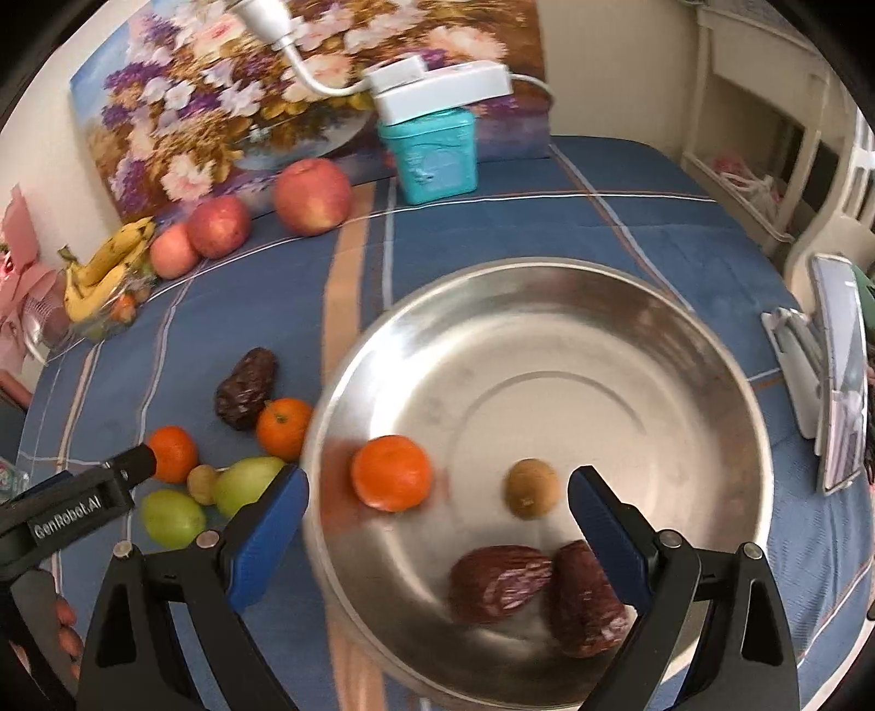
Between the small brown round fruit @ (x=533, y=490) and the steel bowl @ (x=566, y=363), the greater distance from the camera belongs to the steel bowl.
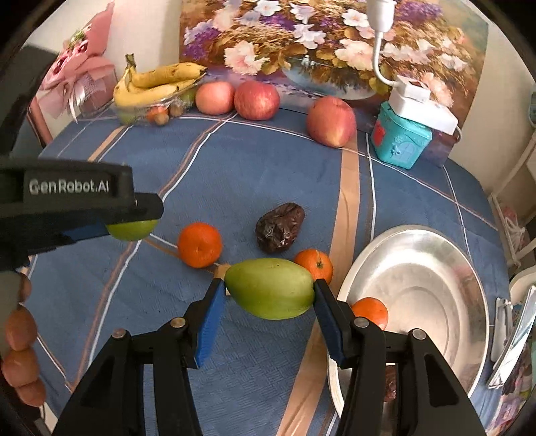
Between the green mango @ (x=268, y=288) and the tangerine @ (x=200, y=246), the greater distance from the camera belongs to the tangerine.
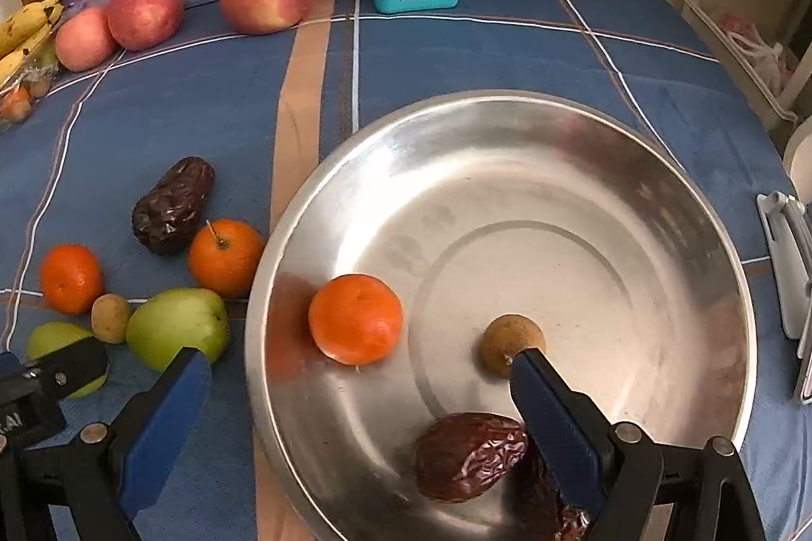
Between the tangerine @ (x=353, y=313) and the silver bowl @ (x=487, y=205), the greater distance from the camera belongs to the silver bowl.
